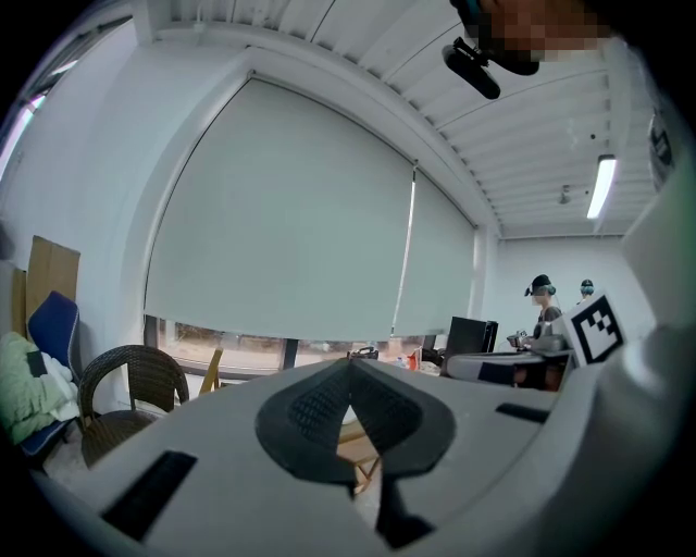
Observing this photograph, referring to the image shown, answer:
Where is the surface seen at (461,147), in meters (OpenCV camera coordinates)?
(1.360, -1.549, 1.398)

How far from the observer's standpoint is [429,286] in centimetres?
165.0

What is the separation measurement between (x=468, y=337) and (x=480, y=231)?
210.5 centimetres

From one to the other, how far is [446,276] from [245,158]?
7.418ft

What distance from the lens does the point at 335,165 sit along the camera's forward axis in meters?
1.067

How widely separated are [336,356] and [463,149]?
107.10 inches

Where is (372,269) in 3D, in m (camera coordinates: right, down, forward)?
(0.196, -0.065, 1.245)

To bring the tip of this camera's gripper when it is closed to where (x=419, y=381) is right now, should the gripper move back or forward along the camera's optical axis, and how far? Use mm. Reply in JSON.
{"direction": "back", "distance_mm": 37}

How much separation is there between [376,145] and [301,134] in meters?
0.716

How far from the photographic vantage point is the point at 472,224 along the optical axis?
2387 millimetres

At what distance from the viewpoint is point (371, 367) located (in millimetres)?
100

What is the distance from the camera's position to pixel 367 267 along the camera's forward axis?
1222mm

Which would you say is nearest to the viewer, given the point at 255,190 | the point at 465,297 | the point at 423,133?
the point at 255,190

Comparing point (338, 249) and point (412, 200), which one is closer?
point (338, 249)

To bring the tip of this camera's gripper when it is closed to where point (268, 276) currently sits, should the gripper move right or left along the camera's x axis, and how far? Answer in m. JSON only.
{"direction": "left", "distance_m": 0.457}

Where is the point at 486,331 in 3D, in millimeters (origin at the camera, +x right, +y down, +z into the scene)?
(1475, 567, 1378)

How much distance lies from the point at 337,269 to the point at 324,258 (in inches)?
4.62

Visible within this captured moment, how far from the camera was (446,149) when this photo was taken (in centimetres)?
136.6

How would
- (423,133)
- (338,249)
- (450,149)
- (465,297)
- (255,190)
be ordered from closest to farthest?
(255,190)
(338,249)
(423,133)
(450,149)
(465,297)

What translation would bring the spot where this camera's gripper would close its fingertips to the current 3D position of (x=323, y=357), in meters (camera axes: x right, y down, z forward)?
(-0.215, 0.655, 1.253)

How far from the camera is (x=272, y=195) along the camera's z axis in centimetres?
87.2

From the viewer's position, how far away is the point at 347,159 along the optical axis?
1.114m

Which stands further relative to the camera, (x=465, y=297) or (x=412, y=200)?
(x=465, y=297)

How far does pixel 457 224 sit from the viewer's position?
204.1cm

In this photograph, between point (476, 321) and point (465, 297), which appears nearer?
point (476, 321)

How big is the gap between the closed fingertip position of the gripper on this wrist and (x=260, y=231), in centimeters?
94.8

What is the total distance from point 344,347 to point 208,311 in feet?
3.752
